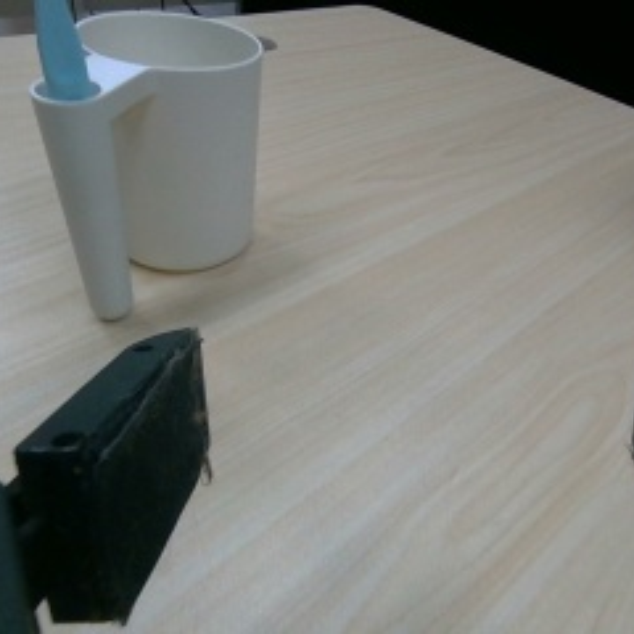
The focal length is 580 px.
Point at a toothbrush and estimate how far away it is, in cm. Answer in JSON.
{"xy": [59, 48], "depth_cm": 16.7}
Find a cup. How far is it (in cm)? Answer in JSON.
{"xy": [175, 136], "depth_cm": 22.5}
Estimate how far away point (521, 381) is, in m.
0.254
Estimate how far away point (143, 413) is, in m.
0.076
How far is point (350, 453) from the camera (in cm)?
21.0
